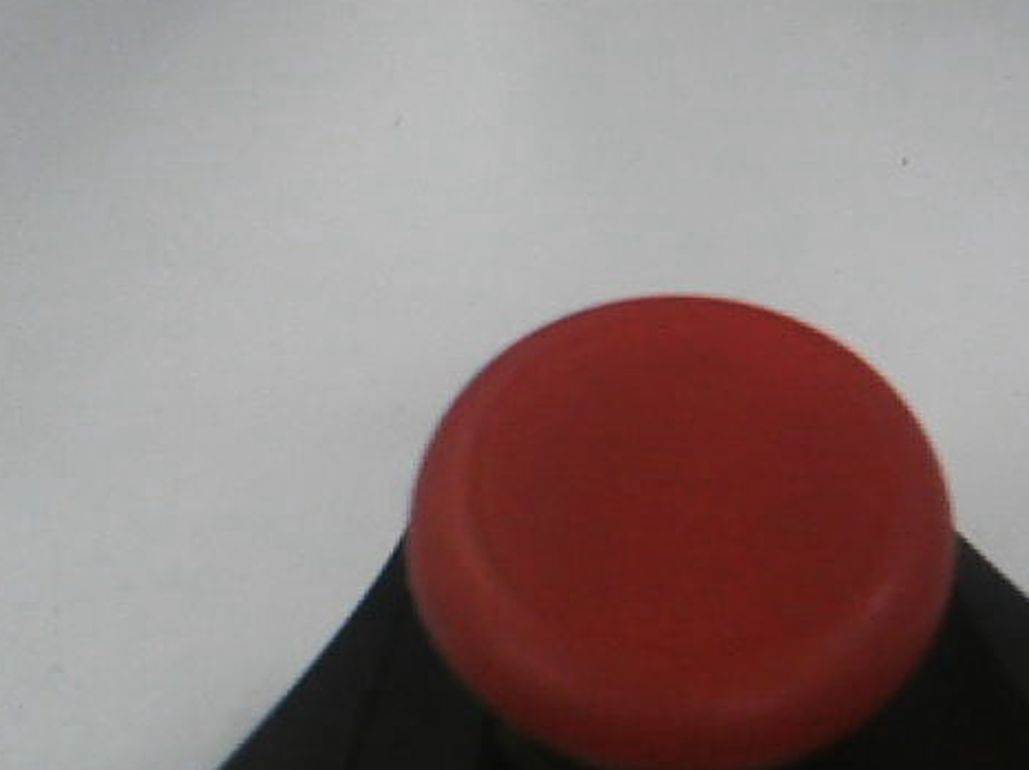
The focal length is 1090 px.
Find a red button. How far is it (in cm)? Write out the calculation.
Location: (683, 537)
Edge pixels: (409, 537), (952, 537)
Size in the image = 952 - 409 = 543 px
True size: about 3.8 cm
Depth = focal length * true size / size in the image = 1090 * 3.8 / 543 = 7.6 cm
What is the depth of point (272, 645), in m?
0.142
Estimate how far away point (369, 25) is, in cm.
25.7
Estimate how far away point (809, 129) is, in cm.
22.9
